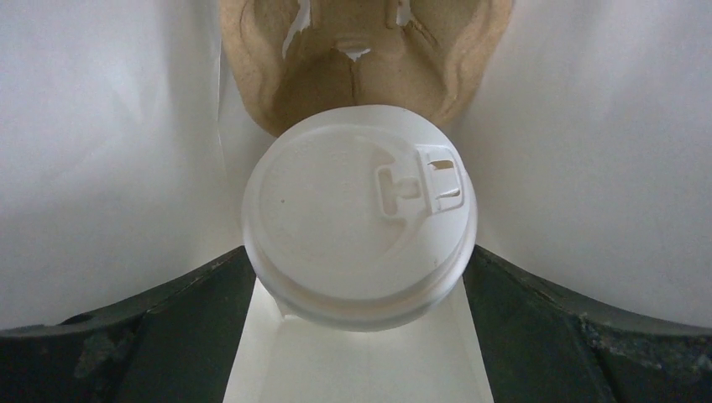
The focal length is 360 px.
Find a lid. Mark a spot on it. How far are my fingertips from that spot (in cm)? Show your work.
Where the fingertips would meet: pixel (357, 250), depth ≈ 14.9 cm
Lid: pixel (359, 211), depth ≈ 11.0 cm
Forward = object depth - fingertip depth = 11.0 - 14.9 = -3.9 cm
Right of the fingertips ≈ 0.1 cm
Down from the fingertips ≈ -1.6 cm
Distance = √(forward² + right² + down²) = √((-3.9)² + 0.1² + (-1.6)²) = 4.2 cm
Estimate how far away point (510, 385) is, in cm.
10.2
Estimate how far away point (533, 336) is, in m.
0.09
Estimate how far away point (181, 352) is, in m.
0.09
